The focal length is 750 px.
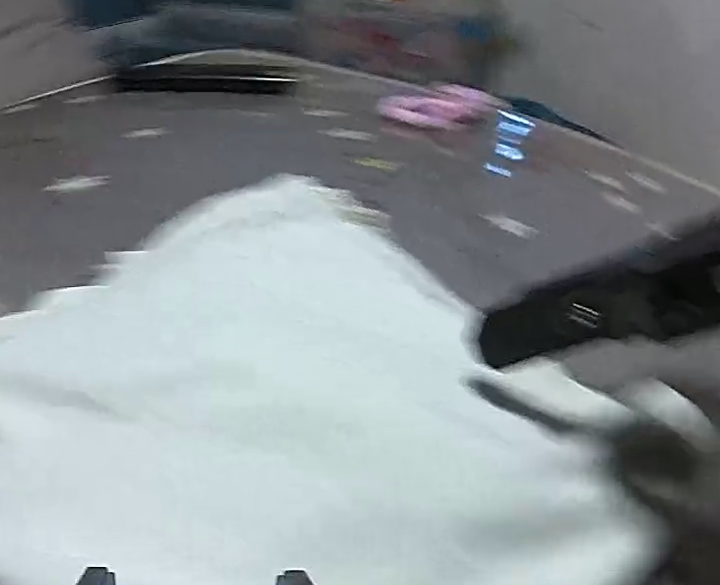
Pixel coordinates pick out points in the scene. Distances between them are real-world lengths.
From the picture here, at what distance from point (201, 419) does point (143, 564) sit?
0.05 meters

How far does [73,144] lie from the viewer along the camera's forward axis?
484 millimetres

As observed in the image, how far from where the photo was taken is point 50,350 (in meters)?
0.22

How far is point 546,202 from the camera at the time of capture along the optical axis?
43.4 centimetres

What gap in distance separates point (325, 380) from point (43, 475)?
0.275ft

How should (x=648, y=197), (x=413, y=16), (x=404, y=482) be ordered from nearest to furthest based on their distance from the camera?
(x=404, y=482)
(x=648, y=197)
(x=413, y=16)

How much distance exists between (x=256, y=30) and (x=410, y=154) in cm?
153.2

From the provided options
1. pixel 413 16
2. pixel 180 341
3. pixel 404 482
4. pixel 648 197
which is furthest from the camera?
pixel 413 16

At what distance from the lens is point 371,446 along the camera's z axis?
193mm

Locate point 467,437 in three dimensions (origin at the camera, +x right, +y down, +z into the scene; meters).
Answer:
(0.030, 0.039, 0.200)

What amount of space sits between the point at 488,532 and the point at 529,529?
0.040ft

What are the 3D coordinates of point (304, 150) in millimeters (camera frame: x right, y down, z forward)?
(-34, -94, 484)

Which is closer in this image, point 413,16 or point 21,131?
point 21,131

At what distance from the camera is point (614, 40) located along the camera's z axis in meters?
1.51

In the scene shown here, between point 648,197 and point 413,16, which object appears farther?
point 413,16

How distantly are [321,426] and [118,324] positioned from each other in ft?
0.25

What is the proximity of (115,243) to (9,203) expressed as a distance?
0.10 metres

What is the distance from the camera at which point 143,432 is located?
0.19 meters

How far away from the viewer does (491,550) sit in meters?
0.18

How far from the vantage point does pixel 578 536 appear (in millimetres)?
186

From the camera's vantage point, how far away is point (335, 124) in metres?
0.53

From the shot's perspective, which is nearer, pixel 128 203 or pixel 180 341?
pixel 180 341

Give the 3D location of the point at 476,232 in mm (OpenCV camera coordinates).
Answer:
(62, -32, 387)
